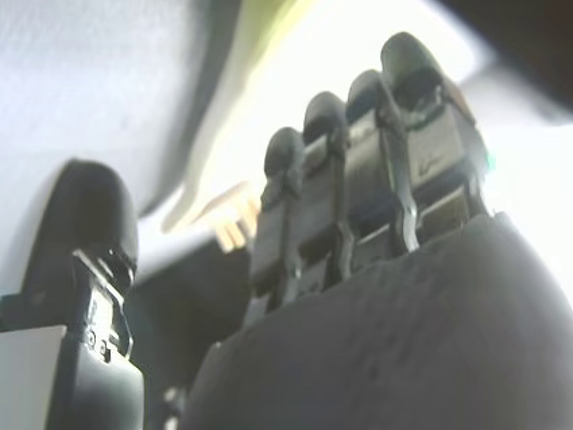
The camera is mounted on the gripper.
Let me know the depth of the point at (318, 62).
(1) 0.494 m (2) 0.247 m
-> 2
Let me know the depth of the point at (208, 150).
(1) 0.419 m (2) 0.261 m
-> 2
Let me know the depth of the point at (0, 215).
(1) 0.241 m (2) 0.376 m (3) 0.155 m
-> 1
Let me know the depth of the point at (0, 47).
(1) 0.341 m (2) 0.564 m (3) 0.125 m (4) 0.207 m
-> 3
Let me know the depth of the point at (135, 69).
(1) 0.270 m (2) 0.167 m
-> 2
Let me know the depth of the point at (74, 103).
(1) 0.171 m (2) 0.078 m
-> 1
